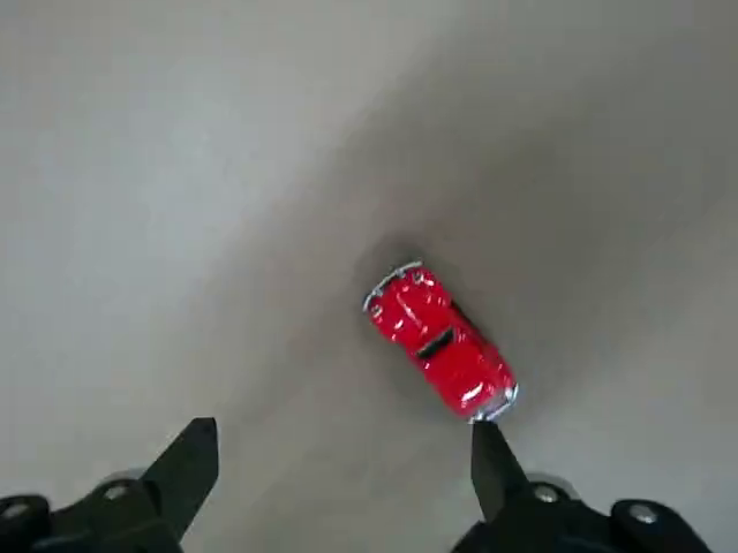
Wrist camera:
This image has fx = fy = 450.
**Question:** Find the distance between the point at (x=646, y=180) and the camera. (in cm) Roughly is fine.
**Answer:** About 26 cm.

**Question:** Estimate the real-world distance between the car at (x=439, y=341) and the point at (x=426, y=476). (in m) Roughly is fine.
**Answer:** About 0.12 m.

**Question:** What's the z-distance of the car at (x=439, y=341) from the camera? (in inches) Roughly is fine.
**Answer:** About 10 in.

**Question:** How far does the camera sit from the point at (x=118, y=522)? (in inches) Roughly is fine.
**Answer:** About 3 in.

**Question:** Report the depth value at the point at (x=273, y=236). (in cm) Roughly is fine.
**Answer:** About 26 cm.

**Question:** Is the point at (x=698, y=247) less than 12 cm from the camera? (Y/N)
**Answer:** N.

